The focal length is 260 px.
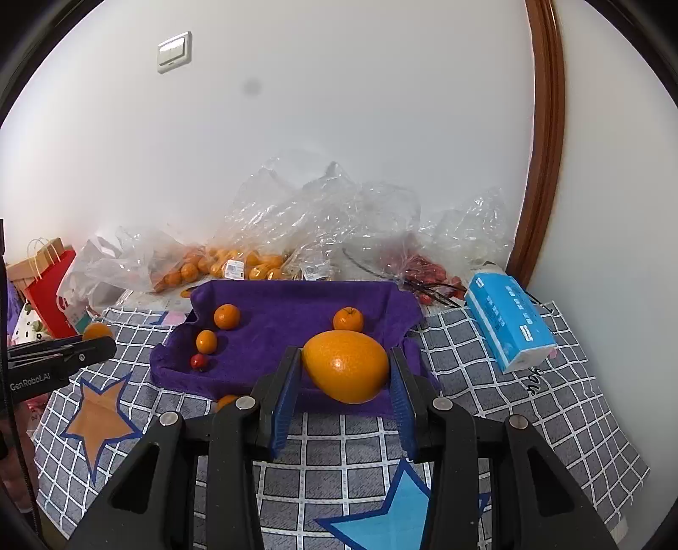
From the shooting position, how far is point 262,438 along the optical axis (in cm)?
6.5

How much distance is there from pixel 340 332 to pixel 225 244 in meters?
0.45

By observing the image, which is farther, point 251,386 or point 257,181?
point 257,181

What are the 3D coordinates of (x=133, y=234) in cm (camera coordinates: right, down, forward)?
(-37.8, -9.6, 35.1)

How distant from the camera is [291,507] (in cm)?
18.3

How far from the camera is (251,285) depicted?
0.43 m

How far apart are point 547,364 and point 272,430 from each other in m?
0.42

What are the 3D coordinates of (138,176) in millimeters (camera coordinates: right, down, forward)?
(-495, -269, 441)

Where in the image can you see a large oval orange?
[346, 366]

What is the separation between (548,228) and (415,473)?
56.7 cm

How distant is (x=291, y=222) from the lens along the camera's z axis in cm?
46.7

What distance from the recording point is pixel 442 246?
48.0 cm

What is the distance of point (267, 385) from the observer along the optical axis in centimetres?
8.7

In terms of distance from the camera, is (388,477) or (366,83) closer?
(388,477)

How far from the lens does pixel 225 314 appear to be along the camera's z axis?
0.37 metres

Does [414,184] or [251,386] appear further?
[414,184]

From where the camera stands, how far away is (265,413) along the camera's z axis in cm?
7.2

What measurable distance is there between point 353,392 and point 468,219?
0.45 meters
